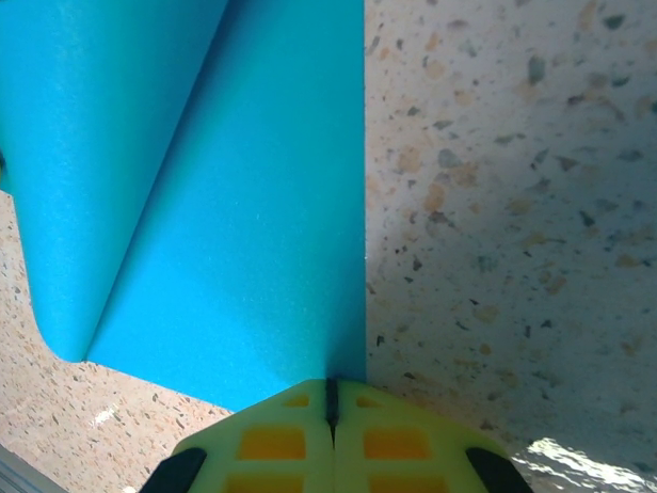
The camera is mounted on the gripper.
the point at (487, 379) distance to camera (cm): 7.4
sensor-to-point at (335, 381) distance (cm): 8.8
the point at (465, 280) depth value (cm): 6.8
how much farther the point at (125, 165) is than the point at (593, 317) (cm): 2.3
the point at (191, 118) distance to camera (cm): 8.0
